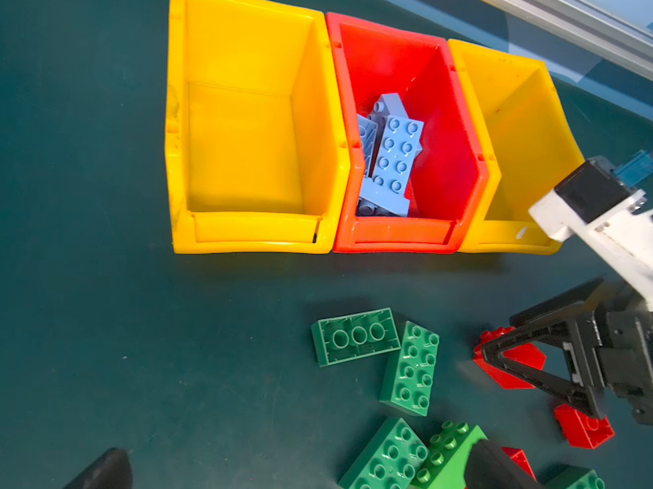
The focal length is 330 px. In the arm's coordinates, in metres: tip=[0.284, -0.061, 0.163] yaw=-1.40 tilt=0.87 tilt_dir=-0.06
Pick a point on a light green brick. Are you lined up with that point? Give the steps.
Light green brick: pixel (436, 488)
Going straight down, the gripper lands at: (232, 419)
Error right in the picture ≈ 0.140 m
Error up in the picture ≈ -0.041 m
Picture right, in the arm's axes = (cos(yaw), sin(yaw)) = (cos(-1.40), sin(-1.40)) = (0.170, -0.985)
Picture up, in the arm's axes = (-sin(yaw), cos(yaw)) = (0.985, 0.170)
Move = error right × picture right + error up × picture up = 0.140 × (0.170, -0.985) + (-0.041) × (0.985, 0.170) = (-0.017, -0.145) m
Goal = tip + move = (0.284, -0.061) + (-0.017, -0.145) = (0.267, -0.206) m
Distance to move = √((-0.017)² + (-0.145)²) = 0.146 m
Lined up (within 0.02 m)? 0.146 ≥ 0.02, so no
